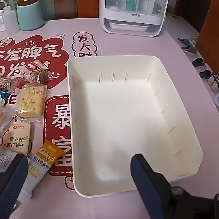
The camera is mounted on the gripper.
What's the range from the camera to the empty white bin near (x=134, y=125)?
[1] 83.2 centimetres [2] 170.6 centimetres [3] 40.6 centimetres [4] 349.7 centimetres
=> [3]
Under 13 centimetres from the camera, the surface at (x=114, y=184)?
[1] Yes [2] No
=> [2]
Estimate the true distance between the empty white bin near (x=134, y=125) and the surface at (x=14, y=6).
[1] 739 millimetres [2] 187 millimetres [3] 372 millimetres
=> [1]
